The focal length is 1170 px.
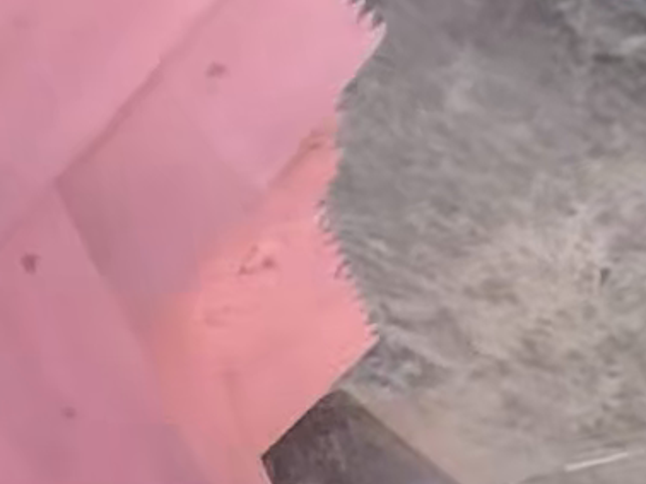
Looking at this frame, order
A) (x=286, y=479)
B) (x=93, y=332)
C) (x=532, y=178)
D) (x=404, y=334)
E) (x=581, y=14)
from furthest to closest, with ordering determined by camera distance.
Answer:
1. (x=581, y=14)
2. (x=532, y=178)
3. (x=404, y=334)
4. (x=286, y=479)
5. (x=93, y=332)

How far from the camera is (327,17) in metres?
1.418

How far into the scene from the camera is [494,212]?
6.897 feet

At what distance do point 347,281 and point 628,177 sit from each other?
2.735 ft

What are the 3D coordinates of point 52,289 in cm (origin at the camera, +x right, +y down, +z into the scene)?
(-29.2, 5.1, 125.6)

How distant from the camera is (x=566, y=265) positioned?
2072 millimetres

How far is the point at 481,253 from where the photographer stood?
205.9 centimetres

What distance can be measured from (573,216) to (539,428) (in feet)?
1.637

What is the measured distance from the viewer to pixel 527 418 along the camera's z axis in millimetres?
1850

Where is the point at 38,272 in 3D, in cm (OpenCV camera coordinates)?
(-30.3, 3.3, 124.2)

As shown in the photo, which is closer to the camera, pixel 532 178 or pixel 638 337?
pixel 638 337

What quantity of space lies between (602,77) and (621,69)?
0.042 meters

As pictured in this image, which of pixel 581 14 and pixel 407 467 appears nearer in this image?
pixel 407 467

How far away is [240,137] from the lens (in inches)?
53.32

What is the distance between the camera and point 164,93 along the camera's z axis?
1284mm

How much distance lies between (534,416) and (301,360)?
0.442 metres

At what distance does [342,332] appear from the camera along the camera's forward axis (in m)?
1.672

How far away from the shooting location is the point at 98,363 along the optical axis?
1288mm

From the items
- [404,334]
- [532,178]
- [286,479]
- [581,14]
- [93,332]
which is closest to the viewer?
[93,332]

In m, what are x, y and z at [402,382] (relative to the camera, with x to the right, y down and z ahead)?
(0.129, 0.228, 1.906)

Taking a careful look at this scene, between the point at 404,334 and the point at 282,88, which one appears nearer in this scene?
the point at 282,88

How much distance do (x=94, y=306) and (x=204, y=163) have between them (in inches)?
8.06

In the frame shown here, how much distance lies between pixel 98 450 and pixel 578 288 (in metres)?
1.021
